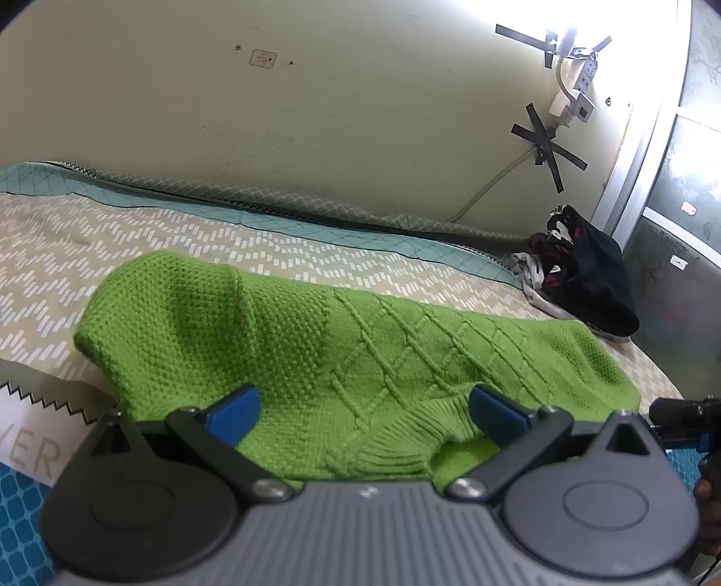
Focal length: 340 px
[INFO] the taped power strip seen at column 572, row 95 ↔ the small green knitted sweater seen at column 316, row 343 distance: 62 cm
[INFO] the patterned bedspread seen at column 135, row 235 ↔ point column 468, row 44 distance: 55 cm
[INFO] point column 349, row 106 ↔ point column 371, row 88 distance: 5 cm
